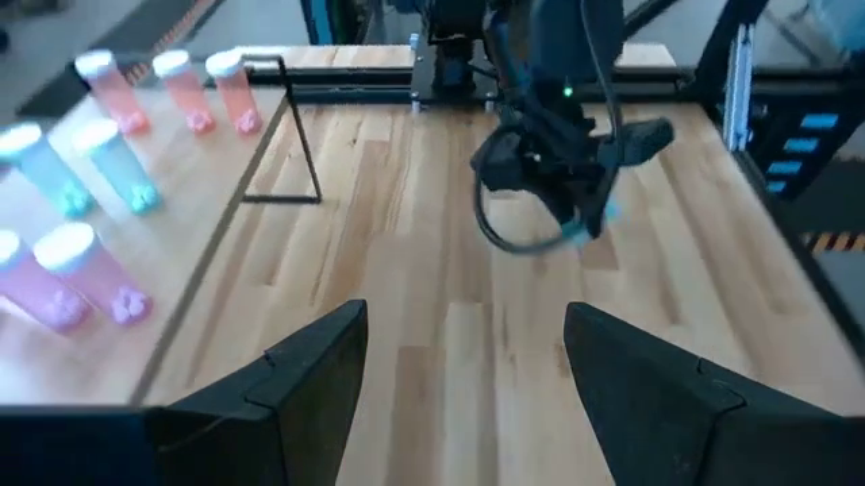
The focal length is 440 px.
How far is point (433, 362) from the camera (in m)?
0.391
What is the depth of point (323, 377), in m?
0.072
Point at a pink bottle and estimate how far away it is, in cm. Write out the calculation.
Pixel: (70, 254)
Endpoints: (50, 233), (149, 310)
Apparent size = √((149 − 50)² + (310 − 233)²) = 125 px
Physical size ≈ 6.4 cm
Distance = focal length × physical size / apparent size = 440 × 6.4 / 125 = 22.5 cm
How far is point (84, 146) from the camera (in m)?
0.274
